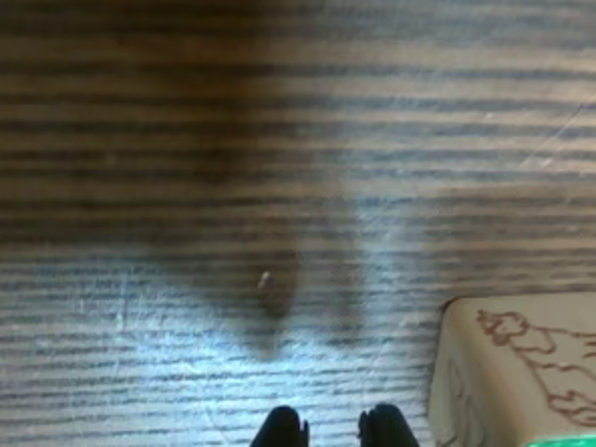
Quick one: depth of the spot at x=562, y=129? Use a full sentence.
The spot at x=562, y=129 lies at roughly 9.2 cm from the camera.

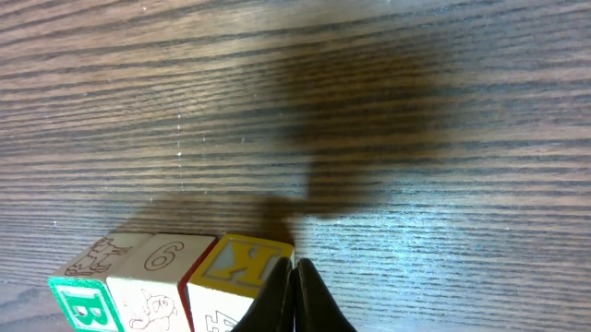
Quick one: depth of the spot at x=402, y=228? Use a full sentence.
The spot at x=402, y=228 lies at roughly 10.5 cm from the camera.

